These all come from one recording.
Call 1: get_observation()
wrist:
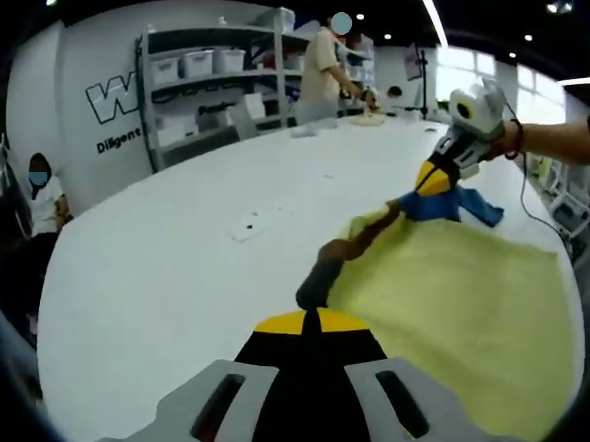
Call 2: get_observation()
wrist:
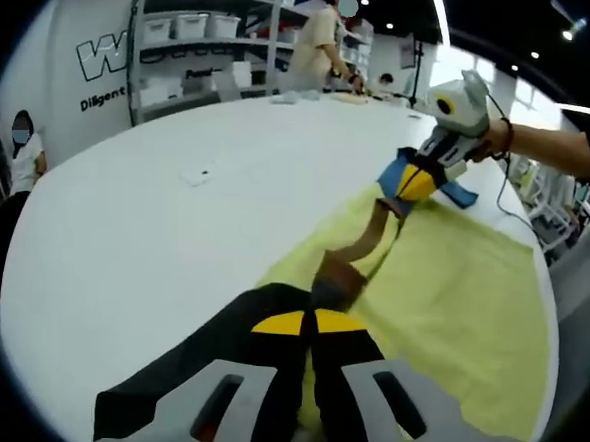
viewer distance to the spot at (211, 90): 168.2 centimetres
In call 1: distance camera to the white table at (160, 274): 24.4 centimetres
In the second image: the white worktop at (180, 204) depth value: 23.4 centimetres
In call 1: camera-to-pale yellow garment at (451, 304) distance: 16.3 centimetres
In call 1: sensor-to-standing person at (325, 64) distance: 114.2 centimetres
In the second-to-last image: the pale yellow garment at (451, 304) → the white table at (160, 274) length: 35.5 centimetres
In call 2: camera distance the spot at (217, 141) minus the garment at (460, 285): 24.6 centimetres
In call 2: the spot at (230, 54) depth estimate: 203.3 centimetres
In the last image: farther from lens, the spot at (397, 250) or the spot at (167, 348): the spot at (397, 250)
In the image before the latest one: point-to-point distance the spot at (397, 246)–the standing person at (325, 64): 141.0 centimetres
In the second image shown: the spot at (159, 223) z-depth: 20.6 centimetres
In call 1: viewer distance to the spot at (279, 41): 174.4 centimetres
